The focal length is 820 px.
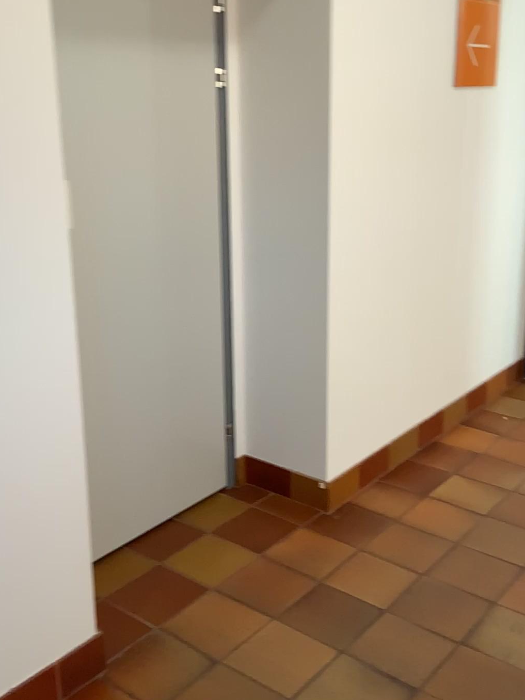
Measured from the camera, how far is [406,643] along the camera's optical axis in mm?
2439

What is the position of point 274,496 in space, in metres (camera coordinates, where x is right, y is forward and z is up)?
(0.05, 3.29, -0.58)

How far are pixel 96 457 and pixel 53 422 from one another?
0.74 metres

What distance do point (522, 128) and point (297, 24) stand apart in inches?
75.2

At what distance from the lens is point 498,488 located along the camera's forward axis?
11.0 ft

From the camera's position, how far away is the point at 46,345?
2.04m

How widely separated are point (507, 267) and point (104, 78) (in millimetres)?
2624

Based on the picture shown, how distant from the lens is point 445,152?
3574 millimetres

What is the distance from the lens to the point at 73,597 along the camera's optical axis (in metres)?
2.29

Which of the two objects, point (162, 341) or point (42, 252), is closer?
point (42, 252)

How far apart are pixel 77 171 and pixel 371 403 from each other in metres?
1.55

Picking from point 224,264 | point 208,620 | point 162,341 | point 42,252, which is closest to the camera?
point 42,252

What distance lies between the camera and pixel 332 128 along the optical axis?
2831mm

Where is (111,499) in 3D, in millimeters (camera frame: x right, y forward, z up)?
(-528, 2932, -526)

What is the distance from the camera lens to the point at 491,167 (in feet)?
13.1

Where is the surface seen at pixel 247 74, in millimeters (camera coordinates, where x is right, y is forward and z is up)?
(-54, 2877, 980)

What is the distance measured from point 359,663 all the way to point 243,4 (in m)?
2.16

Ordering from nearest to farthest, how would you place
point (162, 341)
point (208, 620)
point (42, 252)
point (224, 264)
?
point (42, 252)
point (208, 620)
point (162, 341)
point (224, 264)

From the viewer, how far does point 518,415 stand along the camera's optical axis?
4079 millimetres

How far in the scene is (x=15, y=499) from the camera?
206 centimetres

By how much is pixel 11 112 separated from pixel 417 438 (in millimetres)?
2506

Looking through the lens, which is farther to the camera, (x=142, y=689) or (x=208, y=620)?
(x=208, y=620)
